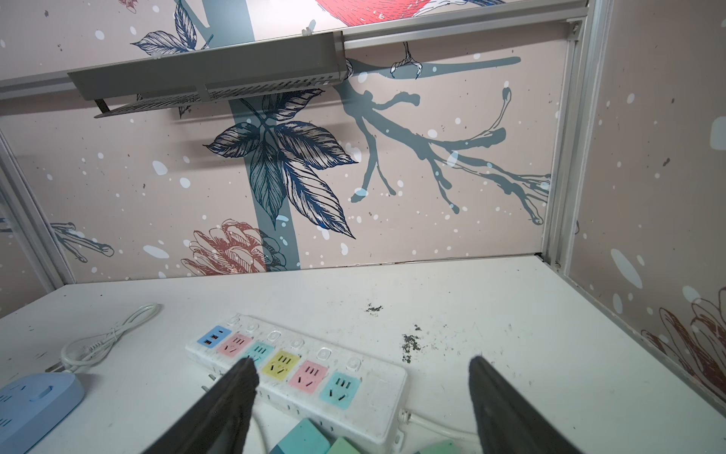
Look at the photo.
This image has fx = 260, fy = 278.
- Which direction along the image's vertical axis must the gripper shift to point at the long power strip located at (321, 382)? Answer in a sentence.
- As shown by the wrist cam, the gripper reaches the long power strip located at (321, 382) in aim by moving down.
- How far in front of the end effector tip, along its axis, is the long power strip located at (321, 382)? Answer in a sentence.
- Projected onto the approach axis, the distance from the fingertips to the long power strip located at (321, 382) comes to 115 mm.
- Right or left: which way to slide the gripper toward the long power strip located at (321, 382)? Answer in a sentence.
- To line up with the long power strip located at (321, 382), the gripper must shift left.
